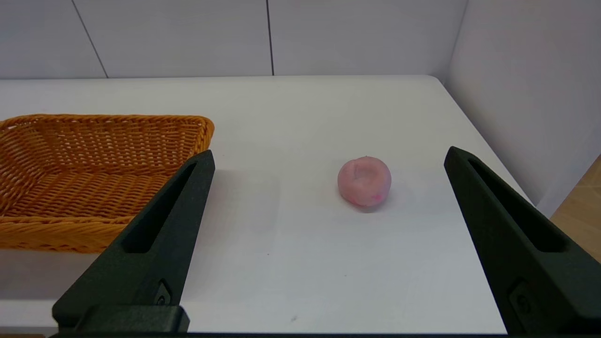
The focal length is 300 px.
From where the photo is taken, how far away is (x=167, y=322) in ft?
0.197

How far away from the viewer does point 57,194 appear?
37.6cm

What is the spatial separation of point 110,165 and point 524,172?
0.559m

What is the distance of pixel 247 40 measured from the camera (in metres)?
0.605

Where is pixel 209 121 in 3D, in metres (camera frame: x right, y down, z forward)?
(-0.112, -0.060, 0.367)

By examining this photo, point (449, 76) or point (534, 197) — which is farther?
point (449, 76)

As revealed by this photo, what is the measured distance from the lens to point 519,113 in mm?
418

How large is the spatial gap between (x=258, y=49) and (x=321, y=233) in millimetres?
447

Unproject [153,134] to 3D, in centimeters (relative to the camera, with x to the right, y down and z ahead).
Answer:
(-18.7, -4.6, 38.1)

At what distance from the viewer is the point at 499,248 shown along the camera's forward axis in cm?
8.8

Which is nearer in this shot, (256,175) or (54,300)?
(54,300)

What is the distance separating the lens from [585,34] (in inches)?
12.65

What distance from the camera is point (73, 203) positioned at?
36.1 cm

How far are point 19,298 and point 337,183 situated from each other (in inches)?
12.98

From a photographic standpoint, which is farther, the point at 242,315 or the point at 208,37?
the point at 208,37

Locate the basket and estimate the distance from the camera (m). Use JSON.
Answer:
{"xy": [94, 174], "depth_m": 0.404}

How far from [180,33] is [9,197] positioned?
405mm

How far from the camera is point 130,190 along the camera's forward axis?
37.6 centimetres
